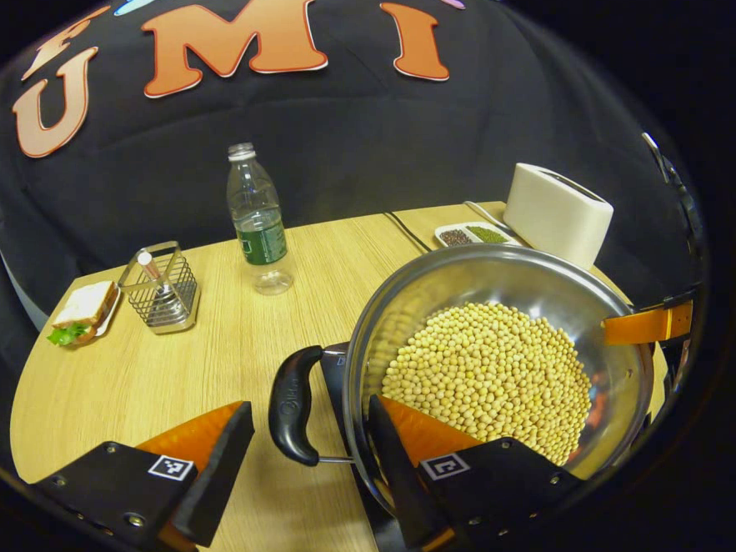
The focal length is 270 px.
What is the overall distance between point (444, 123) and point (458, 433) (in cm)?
59.8

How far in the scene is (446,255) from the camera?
8.17 inches

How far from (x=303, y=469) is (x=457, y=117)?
700 millimetres

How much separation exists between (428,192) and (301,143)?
0.316 meters

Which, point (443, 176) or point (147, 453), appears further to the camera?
point (443, 176)

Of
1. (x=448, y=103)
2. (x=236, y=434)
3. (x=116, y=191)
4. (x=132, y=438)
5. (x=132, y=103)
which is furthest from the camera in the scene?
(x=448, y=103)

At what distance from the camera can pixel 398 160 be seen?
0.509 m

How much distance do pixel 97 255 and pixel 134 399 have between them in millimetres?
476

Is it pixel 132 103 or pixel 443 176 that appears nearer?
pixel 132 103

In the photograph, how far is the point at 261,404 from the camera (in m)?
0.210

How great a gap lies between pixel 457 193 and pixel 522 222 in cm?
22.8

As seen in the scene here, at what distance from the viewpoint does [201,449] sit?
2.80 inches

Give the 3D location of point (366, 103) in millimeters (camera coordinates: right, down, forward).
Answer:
(22, -363, 399)

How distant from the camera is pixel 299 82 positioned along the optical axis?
33.1 centimetres

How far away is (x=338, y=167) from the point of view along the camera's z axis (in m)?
0.480

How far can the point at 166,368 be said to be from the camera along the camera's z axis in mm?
219

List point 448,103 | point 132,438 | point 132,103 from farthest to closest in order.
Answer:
point 448,103
point 132,103
point 132,438

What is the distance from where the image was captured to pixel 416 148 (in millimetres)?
499

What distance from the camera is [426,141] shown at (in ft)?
1.617

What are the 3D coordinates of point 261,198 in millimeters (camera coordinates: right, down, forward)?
(-104, -91, 239)

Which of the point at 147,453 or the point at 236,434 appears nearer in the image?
the point at 147,453

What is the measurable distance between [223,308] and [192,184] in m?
0.295

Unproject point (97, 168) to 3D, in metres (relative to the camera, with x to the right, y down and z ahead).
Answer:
(-0.484, -0.245, 0.252)
